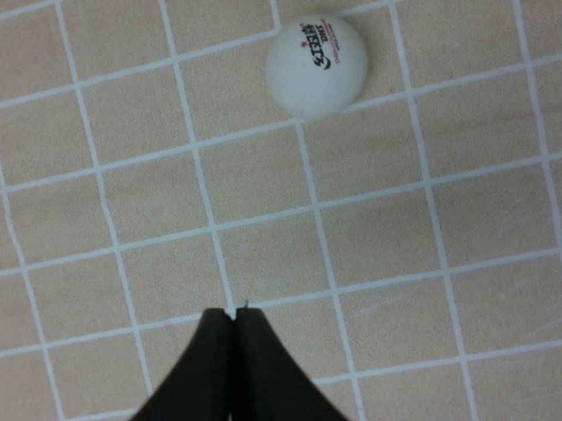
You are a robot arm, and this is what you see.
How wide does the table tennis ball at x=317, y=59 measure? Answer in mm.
Around 38 mm, I'd say.
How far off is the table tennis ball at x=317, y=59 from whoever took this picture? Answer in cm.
That's 19.3 cm.
